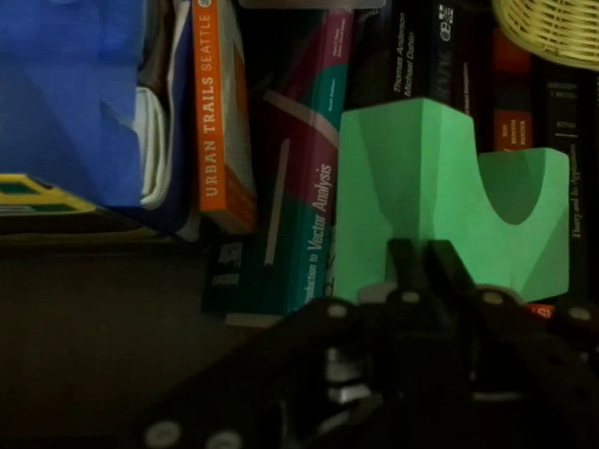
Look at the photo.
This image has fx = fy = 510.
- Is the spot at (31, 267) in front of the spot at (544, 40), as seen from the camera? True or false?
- false
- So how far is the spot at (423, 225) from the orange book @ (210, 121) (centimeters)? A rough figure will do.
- 16 cm
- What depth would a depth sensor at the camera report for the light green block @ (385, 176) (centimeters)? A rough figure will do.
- 17 cm
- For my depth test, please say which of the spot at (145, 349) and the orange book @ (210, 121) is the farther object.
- the spot at (145, 349)
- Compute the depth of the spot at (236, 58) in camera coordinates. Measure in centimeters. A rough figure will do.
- 35 cm
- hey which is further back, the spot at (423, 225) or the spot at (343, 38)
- the spot at (343, 38)
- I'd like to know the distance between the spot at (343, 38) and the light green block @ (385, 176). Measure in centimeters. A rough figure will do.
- 21 cm
